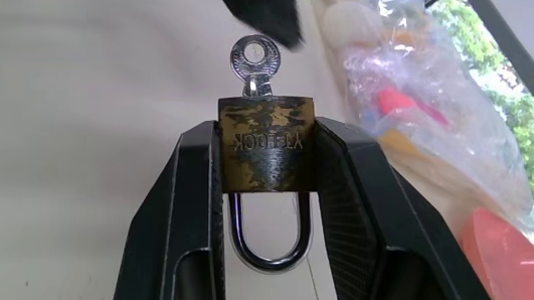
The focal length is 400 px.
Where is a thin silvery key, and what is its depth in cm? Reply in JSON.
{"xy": [253, 64], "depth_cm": 10.6}
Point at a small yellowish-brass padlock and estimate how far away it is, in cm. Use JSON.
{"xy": [264, 141], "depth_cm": 9.4}
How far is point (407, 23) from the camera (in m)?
0.492
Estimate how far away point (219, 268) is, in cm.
6.3
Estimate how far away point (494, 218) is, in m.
0.395
